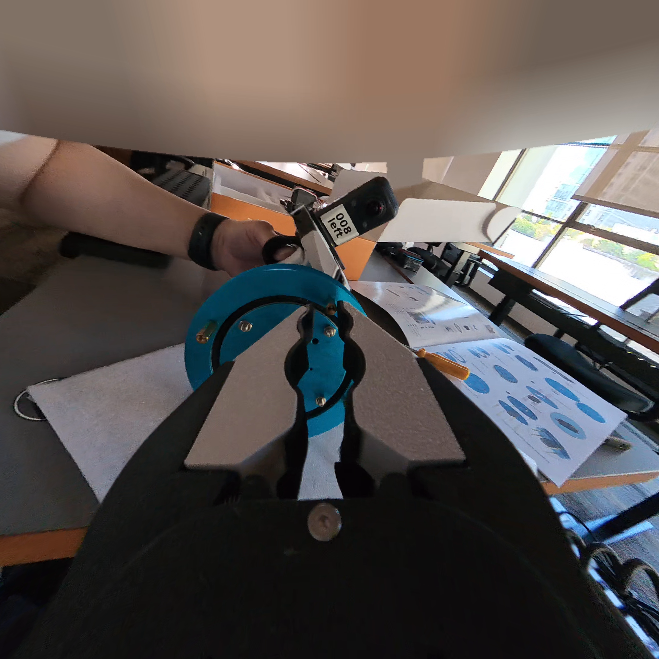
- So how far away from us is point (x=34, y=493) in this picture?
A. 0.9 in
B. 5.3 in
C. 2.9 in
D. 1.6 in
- B.
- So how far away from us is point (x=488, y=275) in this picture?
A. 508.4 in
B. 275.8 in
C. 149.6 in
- C.
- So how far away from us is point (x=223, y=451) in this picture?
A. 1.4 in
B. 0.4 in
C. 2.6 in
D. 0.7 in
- C.
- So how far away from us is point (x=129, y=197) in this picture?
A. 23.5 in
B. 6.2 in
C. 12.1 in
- C.
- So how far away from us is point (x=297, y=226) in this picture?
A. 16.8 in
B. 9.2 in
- B.
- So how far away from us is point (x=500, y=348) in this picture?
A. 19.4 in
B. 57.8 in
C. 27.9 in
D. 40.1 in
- A.
